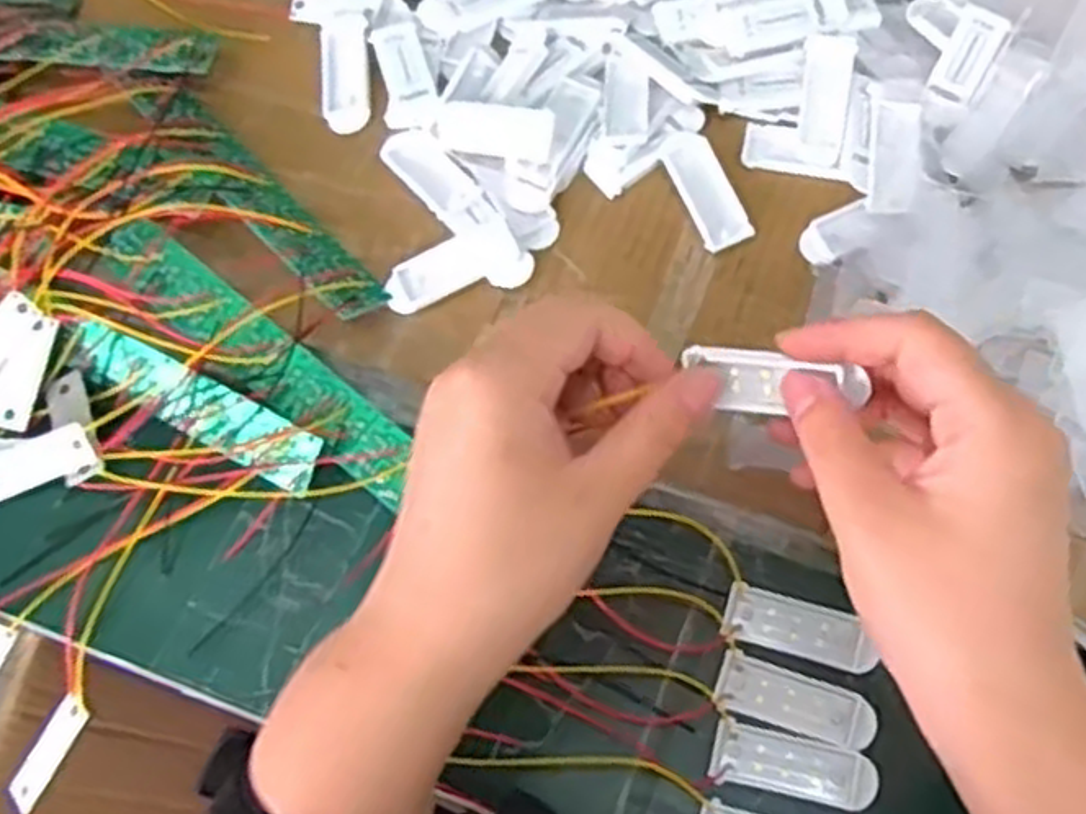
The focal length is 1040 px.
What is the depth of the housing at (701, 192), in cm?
44.9
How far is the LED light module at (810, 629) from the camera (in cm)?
38.5
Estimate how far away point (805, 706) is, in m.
0.374
